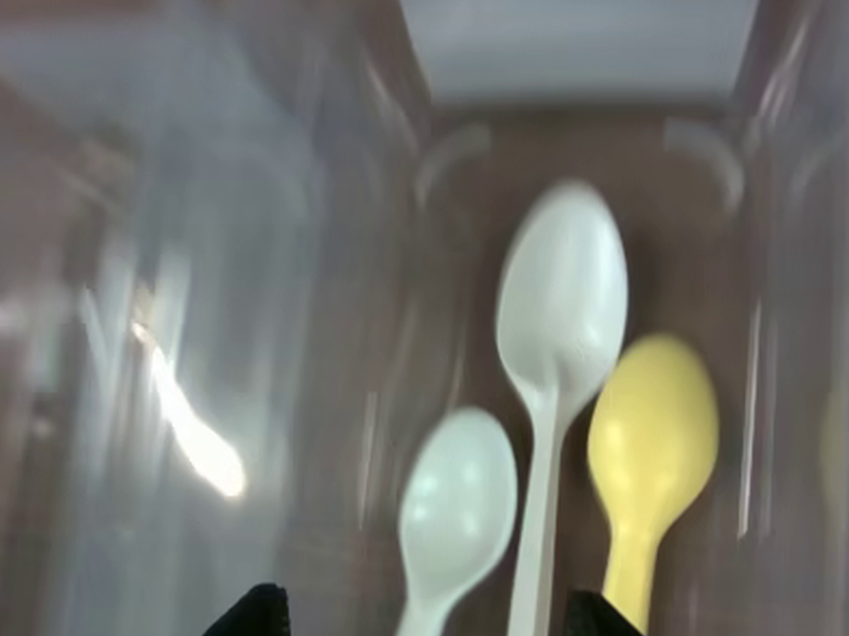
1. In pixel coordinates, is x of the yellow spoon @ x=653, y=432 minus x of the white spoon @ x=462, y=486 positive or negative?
Positive.
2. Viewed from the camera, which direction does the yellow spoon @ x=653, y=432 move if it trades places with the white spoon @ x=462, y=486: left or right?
Left.
